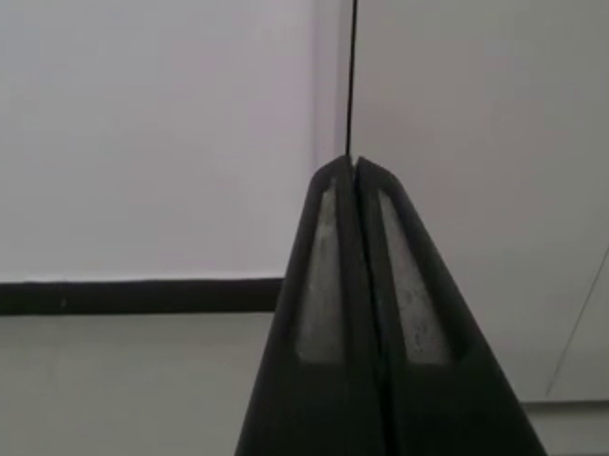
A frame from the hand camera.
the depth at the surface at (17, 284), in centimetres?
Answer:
75.4
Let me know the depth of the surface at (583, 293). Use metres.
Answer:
0.506
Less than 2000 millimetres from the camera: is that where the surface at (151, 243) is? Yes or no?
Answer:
Yes
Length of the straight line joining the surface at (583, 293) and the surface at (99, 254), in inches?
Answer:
21.3
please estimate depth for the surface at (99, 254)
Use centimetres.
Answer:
74.2
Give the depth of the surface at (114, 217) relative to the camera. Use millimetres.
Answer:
707
